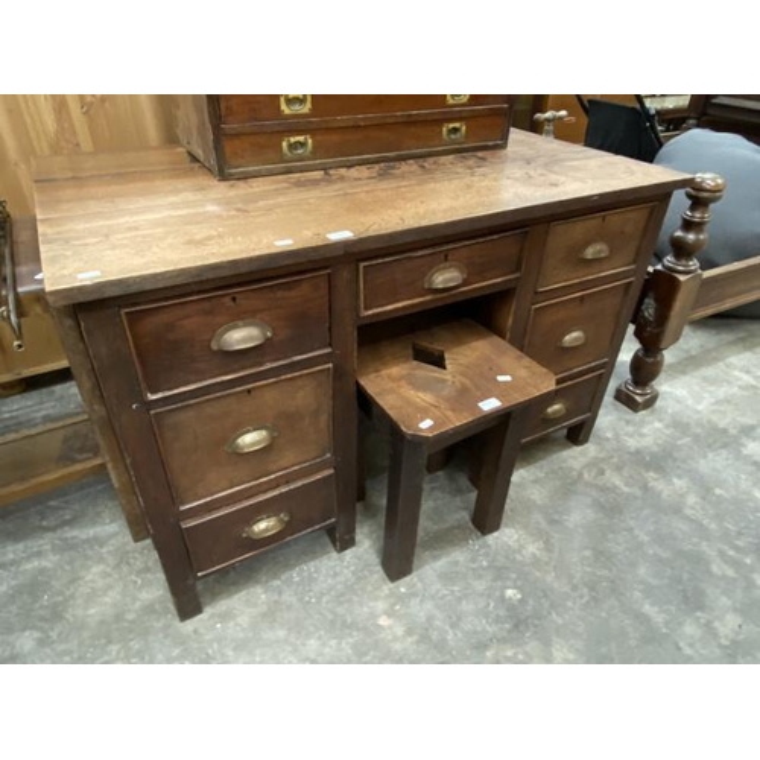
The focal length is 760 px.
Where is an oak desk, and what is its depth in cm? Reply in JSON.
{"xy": [295, 313], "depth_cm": 143.2}
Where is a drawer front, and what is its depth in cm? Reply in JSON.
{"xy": [338, 104], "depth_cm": 163.0}
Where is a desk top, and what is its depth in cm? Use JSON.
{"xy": [295, 212], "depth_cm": 147.9}
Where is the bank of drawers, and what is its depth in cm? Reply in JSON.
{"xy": [240, 412], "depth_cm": 149.7}
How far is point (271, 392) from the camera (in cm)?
150.7
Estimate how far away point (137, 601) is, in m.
1.776
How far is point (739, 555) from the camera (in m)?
1.936
